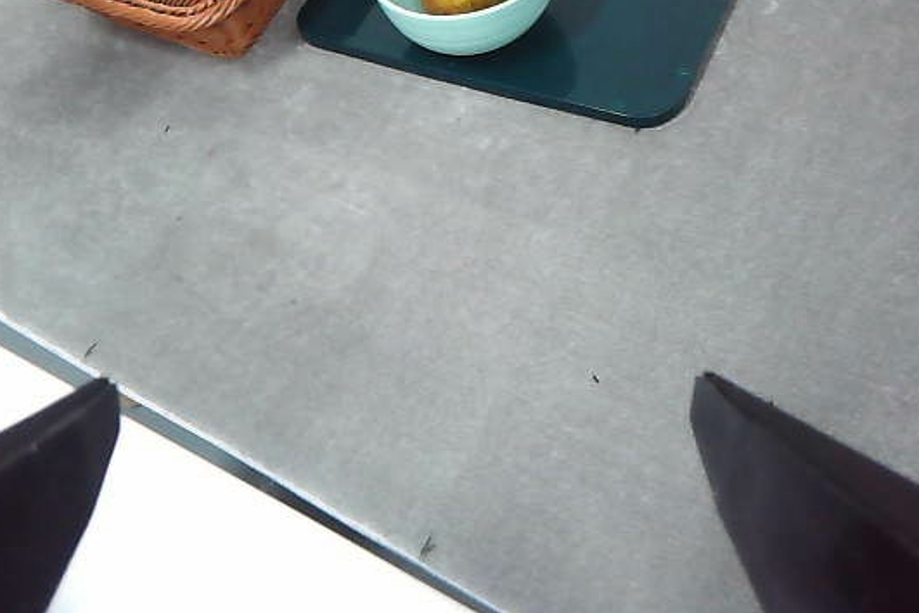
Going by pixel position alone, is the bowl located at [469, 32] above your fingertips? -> yes
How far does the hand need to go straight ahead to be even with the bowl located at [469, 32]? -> 35.3 cm
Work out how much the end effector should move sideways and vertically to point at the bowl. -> right: 3.7 cm, up: 0.6 cm
